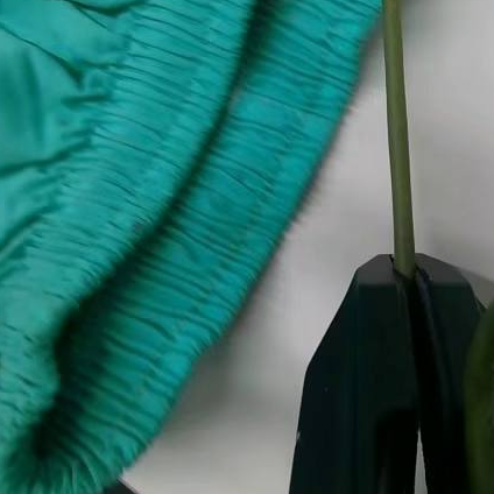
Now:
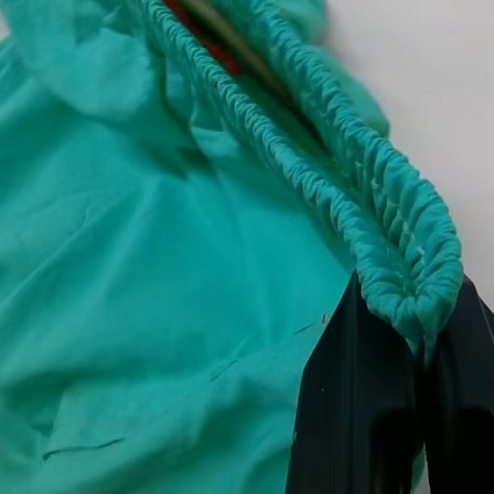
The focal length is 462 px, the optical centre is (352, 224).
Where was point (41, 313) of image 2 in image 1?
out of view
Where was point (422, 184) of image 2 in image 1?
moved
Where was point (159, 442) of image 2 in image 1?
out of view
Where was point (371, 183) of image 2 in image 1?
moved
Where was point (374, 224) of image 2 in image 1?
moved
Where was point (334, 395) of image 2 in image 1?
on the gripper
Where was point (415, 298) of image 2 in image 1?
moved
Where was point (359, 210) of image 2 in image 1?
moved
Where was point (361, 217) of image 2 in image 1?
moved
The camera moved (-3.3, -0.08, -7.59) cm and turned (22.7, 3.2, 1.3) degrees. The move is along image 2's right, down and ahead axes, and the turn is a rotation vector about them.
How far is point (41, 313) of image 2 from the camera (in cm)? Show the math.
In image 1: out of view, so can't triangulate
Depth by eye ≈ 14.6 cm
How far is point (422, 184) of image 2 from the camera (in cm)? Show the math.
In image 1: it moved, so can't triangulate
Depth by eye ≈ 7.5 cm
